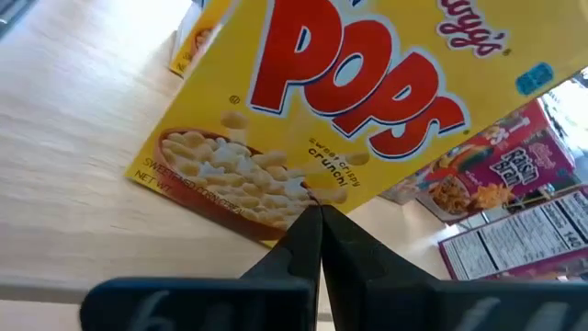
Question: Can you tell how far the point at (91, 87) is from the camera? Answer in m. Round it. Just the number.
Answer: 0.11

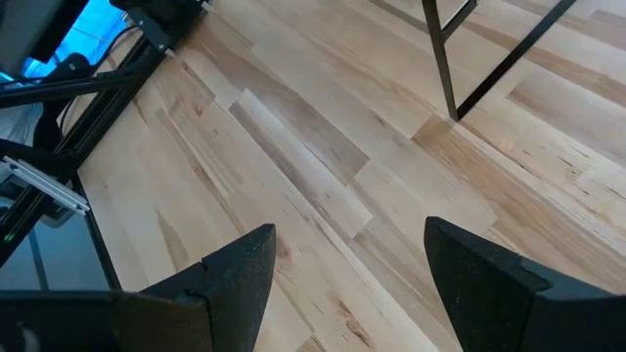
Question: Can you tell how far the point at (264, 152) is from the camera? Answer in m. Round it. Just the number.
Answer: 0.44

